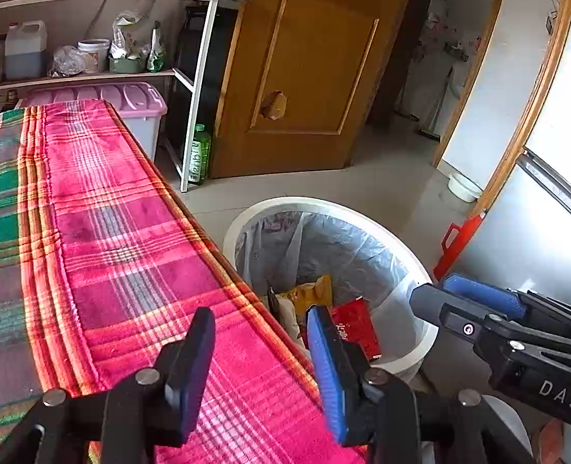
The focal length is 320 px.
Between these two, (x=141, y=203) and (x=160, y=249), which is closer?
(x=160, y=249)

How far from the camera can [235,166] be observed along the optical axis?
4.224 feet

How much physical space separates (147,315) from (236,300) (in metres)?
0.058

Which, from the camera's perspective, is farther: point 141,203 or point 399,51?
point 399,51

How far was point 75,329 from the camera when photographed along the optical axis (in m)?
0.145

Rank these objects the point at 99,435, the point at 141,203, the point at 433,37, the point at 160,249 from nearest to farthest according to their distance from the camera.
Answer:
the point at 99,435 < the point at 160,249 < the point at 141,203 < the point at 433,37

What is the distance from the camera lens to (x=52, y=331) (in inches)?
5.43

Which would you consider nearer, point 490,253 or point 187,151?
point 490,253

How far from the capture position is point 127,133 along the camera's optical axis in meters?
0.343

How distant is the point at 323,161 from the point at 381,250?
122.3cm

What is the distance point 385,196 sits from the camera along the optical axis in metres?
1.632

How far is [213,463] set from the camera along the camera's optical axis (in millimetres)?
117

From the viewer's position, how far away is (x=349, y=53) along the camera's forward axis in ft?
3.974

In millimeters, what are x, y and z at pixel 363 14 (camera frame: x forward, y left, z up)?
(1100, -351, 920)

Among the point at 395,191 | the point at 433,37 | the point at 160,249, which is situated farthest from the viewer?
the point at 433,37

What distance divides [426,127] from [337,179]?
2.264 m

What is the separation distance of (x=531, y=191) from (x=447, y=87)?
3349mm

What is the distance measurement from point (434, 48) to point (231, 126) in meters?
2.781

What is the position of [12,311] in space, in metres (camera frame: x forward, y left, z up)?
(0.135, 0.162, -0.048)

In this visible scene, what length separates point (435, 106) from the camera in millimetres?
3237

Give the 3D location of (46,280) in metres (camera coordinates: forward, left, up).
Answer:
(0.161, 0.152, -0.031)

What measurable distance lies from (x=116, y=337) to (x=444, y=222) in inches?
70.59

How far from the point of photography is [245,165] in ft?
4.310
